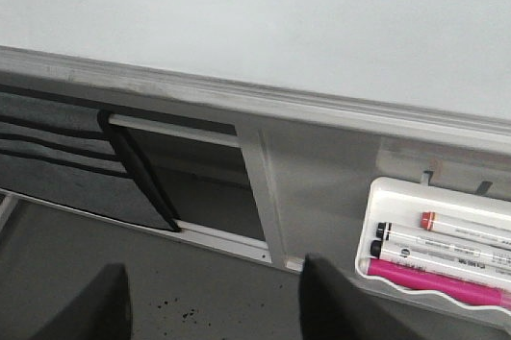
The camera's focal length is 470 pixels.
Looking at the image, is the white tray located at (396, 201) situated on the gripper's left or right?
Hmm, right.
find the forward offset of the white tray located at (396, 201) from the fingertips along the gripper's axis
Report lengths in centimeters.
24.6 centimeters ahead.
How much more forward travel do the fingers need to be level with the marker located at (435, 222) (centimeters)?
22.8 centimeters in the pointing direction.
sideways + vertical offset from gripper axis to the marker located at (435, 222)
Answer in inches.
In the gripper's frame, pointing the fingers straight at the marker located at (435, 222) calls for a shift of 6.8 inches right and 4.0 inches down.
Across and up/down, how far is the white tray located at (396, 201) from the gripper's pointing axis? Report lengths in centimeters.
Move the gripper 14.9 centimeters right and 9.1 centimeters down.
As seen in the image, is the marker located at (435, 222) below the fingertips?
No.
